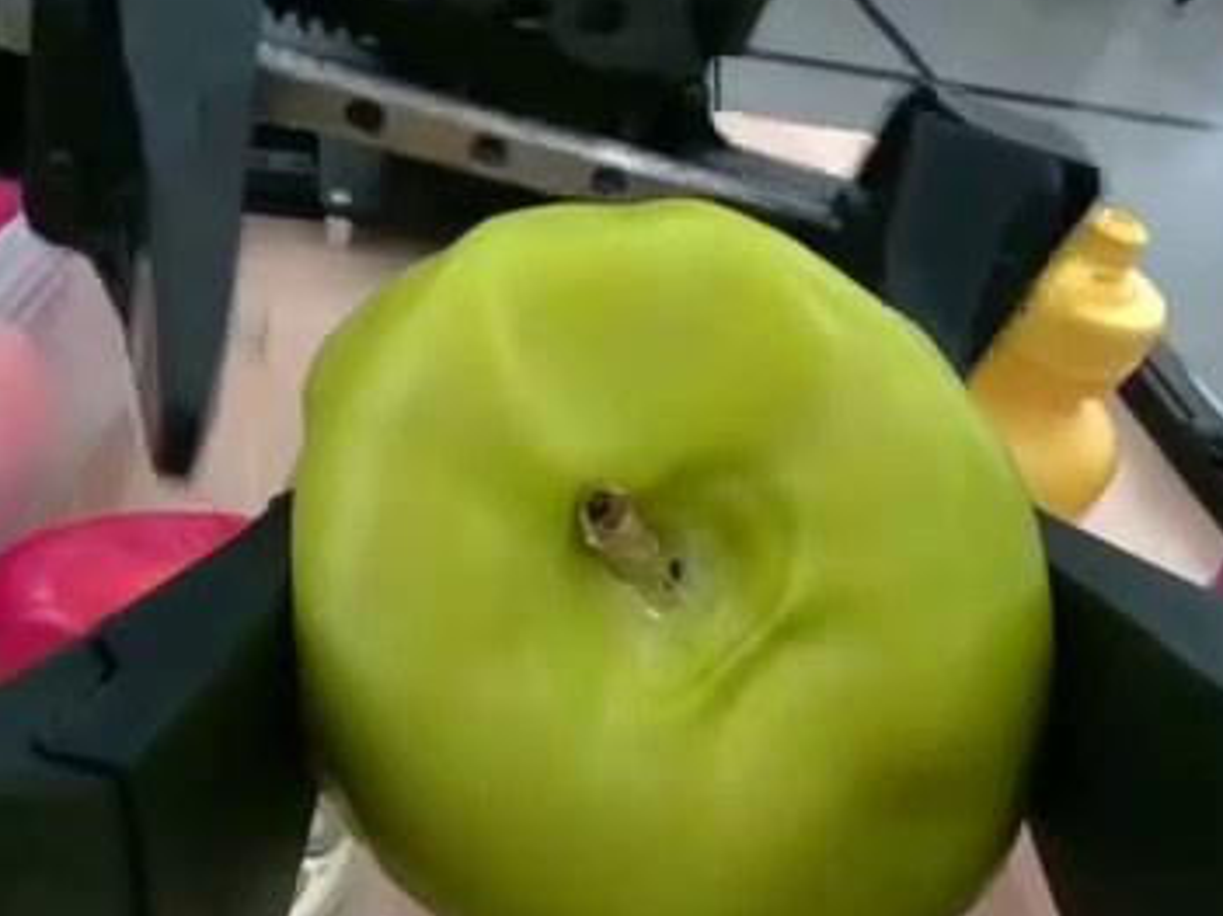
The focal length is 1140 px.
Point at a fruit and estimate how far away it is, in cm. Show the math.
Position in the image: (667, 545)
Edges: (297, 588), (1043, 588)
Span in pixels = 1043 - 297 = 746 px
Actual span ≈ 5.5 cm
Distance from the camera = focal length × actual span / span in pixels = 1140 × 5.5 / 746 = 8.4 cm
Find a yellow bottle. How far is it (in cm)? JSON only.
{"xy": [1085, 329], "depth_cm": 30.1}
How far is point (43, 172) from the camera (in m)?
0.169
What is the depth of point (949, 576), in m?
0.081
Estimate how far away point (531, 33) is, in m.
0.182
